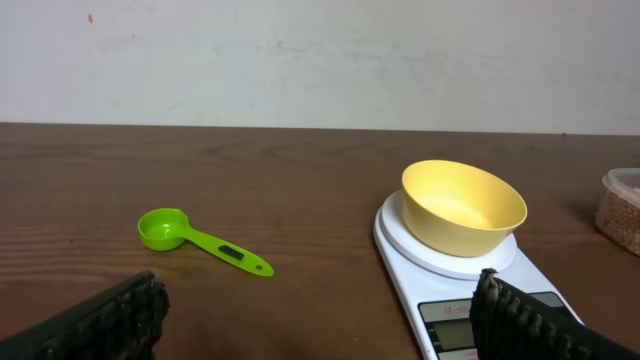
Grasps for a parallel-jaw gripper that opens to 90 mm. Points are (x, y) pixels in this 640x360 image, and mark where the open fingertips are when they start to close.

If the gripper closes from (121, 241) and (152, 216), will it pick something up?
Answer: No

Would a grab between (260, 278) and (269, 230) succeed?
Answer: No

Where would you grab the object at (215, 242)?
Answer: [[189, 260], [211, 232]]

